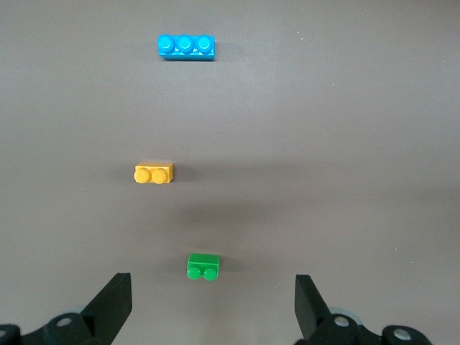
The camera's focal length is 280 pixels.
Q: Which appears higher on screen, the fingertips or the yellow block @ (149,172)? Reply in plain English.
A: The yellow block @ (149,172) is higher in the 2D image.
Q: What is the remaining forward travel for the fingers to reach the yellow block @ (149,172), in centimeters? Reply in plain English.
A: The approach-axis offset between the TCP and the yellow block @ (149,172) is 34.3 centimeters.
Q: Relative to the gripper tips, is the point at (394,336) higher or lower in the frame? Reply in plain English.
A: The point at (394,336) is lower in the frame.
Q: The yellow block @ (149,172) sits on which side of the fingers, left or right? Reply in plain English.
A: The lateral correction needed for the yellow block @ (149,172) is to the left.
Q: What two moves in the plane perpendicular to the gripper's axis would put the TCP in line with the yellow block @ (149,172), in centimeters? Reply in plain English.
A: The in-plane displacement from the gripper axis to the yellow block @ (149,172) amounts to 14.0 centimeters left and 3.7 centimeters up.
